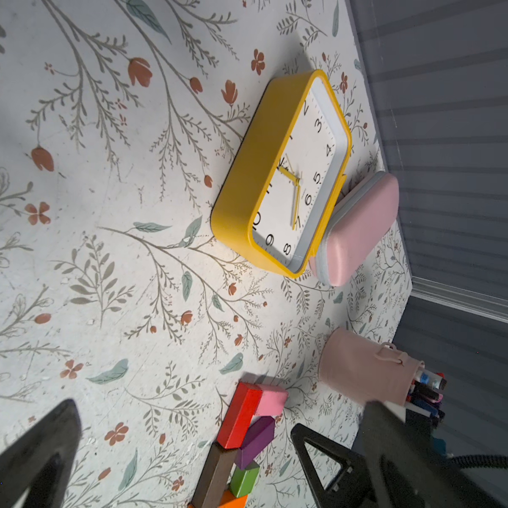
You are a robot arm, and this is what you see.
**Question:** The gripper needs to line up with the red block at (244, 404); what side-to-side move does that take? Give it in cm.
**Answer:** Right by 2.2 cm.

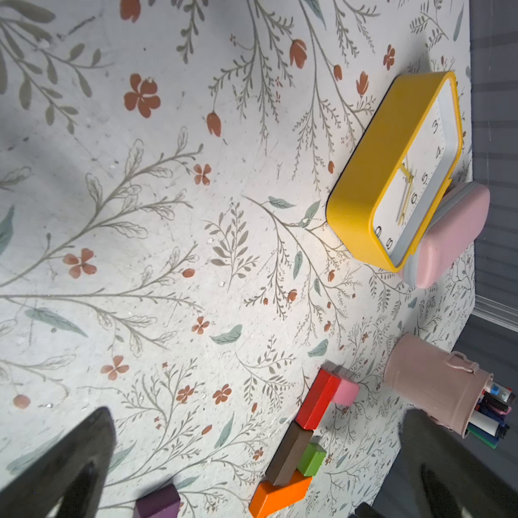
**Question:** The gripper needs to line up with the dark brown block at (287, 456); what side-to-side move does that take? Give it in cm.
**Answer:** Right by 2.9 cm.

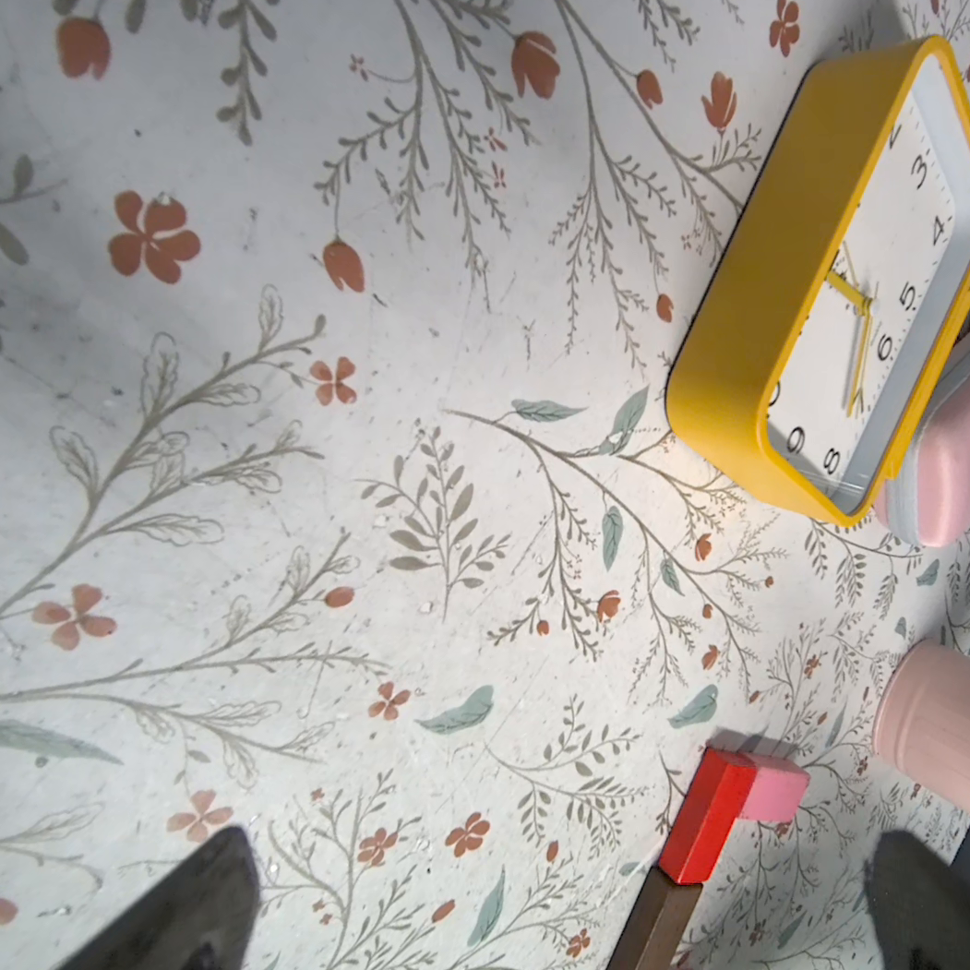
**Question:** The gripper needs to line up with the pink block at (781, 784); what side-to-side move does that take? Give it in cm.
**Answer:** Right by 11.3 cm.

